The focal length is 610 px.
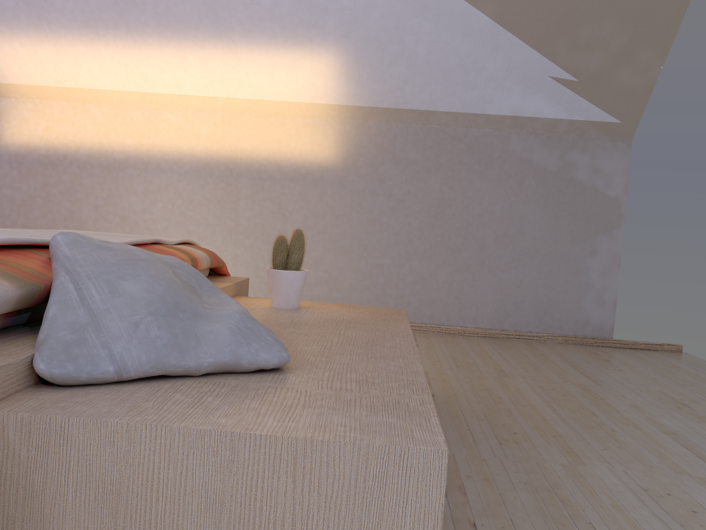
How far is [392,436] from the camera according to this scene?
2.80ft

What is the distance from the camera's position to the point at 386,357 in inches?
54.7

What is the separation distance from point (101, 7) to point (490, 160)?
2320 mm

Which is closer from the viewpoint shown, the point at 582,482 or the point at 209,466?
the point at 209,466

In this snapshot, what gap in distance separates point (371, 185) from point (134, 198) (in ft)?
4.78

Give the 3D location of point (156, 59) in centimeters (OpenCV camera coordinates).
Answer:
(-112, -117, 347)

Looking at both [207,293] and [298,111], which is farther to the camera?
[298,111]

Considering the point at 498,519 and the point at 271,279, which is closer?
the point at 498,519

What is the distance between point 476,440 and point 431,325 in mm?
1906

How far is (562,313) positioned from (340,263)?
53.7 inches

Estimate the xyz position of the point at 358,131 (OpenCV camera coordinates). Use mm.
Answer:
(35, -798, 3658)

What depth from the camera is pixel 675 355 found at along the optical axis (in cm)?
353

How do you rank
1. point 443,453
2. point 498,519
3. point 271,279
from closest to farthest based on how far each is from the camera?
1. point 443,453
2. point 498,519
3. point 271,279

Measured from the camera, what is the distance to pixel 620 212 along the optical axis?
11.9ft

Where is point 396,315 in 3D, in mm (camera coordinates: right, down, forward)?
(149, 173, 2111)

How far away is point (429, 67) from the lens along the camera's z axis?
3.37 meters

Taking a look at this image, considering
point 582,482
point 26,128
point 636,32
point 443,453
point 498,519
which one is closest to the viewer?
point 443,453

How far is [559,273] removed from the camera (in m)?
3.65

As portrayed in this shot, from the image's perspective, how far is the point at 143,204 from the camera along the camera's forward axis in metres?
3.74

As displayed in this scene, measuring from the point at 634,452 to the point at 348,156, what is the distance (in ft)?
7.83

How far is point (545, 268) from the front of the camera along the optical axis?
12.0 feet

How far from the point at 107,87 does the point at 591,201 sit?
9.68ft

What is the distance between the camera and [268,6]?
3.20 metres
